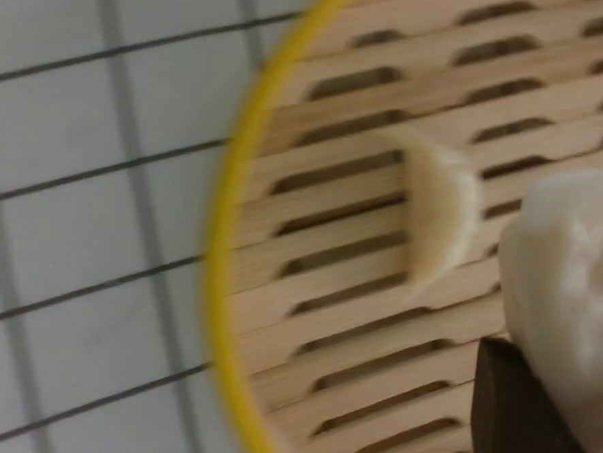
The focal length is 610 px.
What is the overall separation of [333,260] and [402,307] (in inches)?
1.12

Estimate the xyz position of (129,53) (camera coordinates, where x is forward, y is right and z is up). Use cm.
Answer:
(22.9, -6.2, 6.3)

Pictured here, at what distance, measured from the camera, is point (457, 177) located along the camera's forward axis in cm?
19.9

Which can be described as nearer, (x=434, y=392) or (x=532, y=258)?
(x=532, y=258)

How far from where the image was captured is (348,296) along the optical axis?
0.20 m

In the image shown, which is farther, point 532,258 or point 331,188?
point 331,188

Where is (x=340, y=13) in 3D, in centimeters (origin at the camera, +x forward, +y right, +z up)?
(20.4, 1.3, 7.1)

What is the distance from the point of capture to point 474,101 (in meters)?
0.22

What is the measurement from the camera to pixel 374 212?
7.98 inches

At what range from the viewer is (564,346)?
9.0cm

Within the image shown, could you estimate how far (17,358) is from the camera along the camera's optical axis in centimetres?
22.2

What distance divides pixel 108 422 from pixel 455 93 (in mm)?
170

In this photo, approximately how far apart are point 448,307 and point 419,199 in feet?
0.13

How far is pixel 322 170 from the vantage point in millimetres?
204

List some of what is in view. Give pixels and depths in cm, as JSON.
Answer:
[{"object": "white dumpling", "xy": [601, 292], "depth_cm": 9.0}]

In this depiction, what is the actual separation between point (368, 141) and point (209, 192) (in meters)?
0.07

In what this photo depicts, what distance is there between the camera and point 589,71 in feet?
0.72
